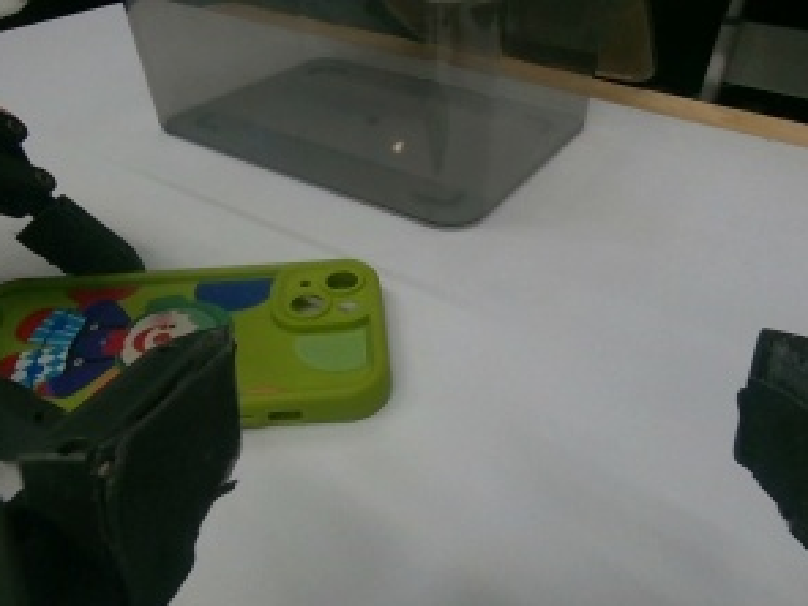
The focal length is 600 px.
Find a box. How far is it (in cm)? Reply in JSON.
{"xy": [367, 94], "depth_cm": 25.9}
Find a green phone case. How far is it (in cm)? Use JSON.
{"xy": [55, 331], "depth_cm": 20.9}
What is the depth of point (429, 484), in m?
0.18
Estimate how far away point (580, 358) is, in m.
0.22
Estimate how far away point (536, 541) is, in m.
0.16
